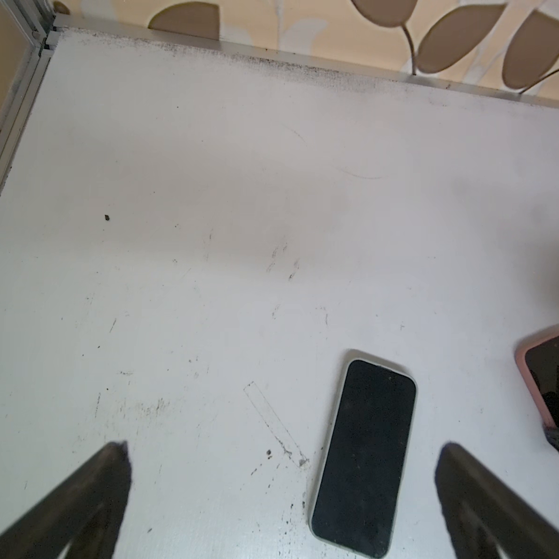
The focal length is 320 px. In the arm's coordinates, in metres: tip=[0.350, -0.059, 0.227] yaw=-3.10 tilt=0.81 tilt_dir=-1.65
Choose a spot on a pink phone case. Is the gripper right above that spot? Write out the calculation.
Pink phone case: at (556, 330)
Going straight down, the gripper lands at: (254, 418)
Error right in the picture ≈ 0.328 m
Error up in the picture ≈ 0.081 m
Picture right, in the arm's axes = (cos(yaw), sin(yaw)) = (cos(-3.10), sin(-3.10)) = (-0.999, -0.042)
Picture up, in the arm's axes = (-sin(yaw), cos(yaw)) = (0.042, -0.999)
Move = error right * picture right + error up * picture up = 0.328 * (-0.999, -0.042) + 0.081 * (0.042, -0.999) = (-0.324, -0.095) m
New position = tip + move = (0.350, -0.059) + (-0.324, -0.095) = (0.026, -0.154) m
Length of the move = sqrt((-0.324)^2 + (-0.095)^2) = 0.338 m
Lined up (within 0.02 m)? 0.338 >= 0.02, so no
